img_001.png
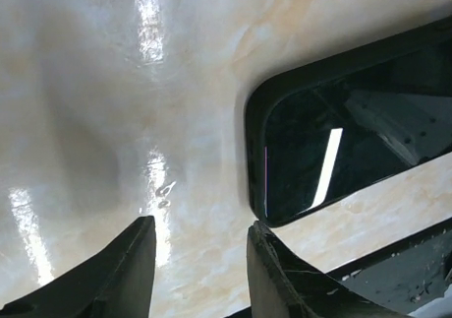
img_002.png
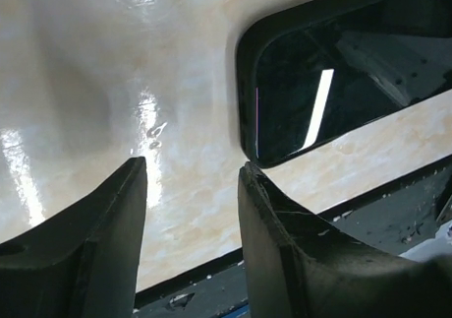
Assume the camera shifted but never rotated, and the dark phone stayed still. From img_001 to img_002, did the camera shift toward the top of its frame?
no
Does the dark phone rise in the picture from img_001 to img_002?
yes
